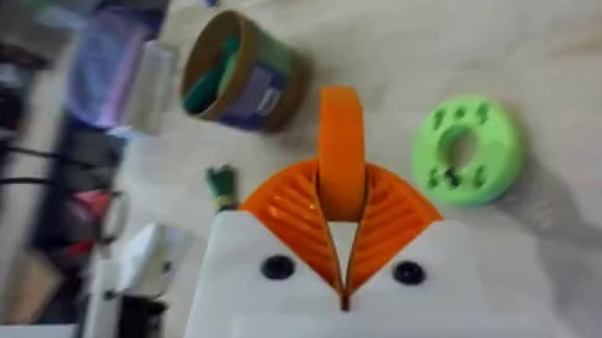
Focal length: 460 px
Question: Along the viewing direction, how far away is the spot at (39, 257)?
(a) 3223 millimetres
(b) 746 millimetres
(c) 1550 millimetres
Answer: (c) 1550 millimetres

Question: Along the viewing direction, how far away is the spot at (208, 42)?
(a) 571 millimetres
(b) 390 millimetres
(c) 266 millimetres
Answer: (a) 571 millimetres

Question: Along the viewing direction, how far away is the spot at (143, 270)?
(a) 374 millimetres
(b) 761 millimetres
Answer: (a) 374 millimetres

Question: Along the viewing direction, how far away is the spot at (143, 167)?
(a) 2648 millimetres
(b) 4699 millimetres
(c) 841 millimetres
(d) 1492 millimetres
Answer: (c) 841 millimetres

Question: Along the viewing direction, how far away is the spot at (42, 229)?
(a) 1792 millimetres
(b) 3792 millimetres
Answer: (a) 1792 millimetres

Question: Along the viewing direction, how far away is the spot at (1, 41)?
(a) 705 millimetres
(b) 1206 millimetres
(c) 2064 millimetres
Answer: (c) 2064 millimetres

